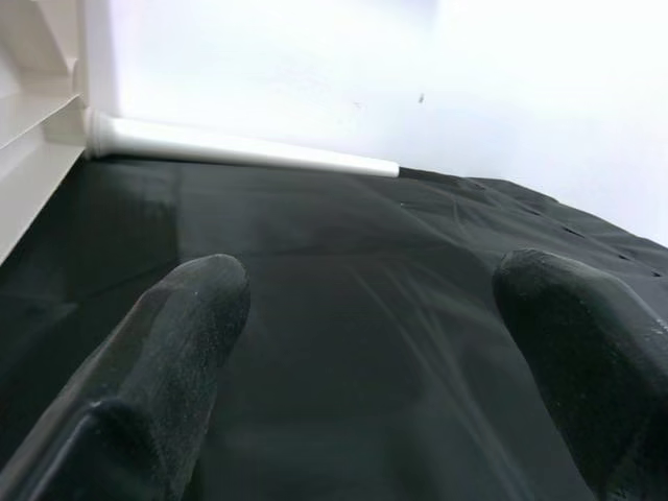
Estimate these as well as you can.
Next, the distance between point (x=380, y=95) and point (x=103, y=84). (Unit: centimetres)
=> The 3D distance between point (x=380, y=95) and point (x=103, y=84) comes to 35.0 cm.
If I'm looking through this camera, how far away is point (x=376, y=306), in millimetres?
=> Relative to the camera, point (x=376, y=306) sits at a depth of 290 mm.
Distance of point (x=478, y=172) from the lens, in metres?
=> The estimated depth of point (x=478, y=172) from the camera is 0.718 m.
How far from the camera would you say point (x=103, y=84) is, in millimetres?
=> The range from the camera to point (x=103, y=84) is 474 mm.
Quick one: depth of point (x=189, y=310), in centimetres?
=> Looking through the camera, point (x=189, y=310) is about 7.1 cm away.
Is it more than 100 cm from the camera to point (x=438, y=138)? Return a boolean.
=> false
